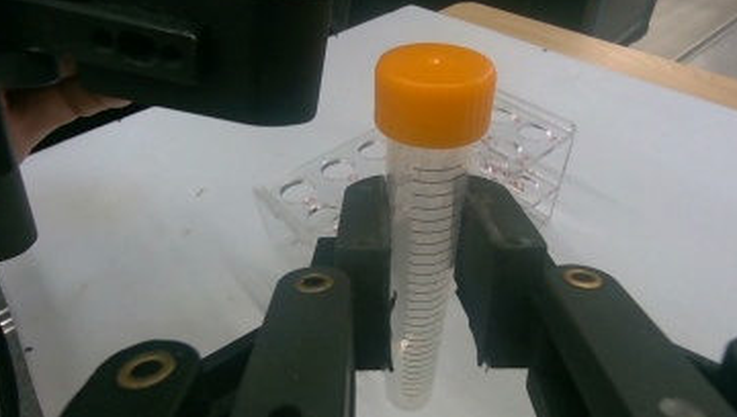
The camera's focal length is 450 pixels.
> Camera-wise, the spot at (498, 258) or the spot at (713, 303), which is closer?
the spot at (498, 258)
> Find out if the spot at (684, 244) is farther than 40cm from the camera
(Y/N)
N
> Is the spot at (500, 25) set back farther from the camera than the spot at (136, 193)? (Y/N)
Y
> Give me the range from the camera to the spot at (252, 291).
26.2cm
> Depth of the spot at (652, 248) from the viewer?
25.8cm
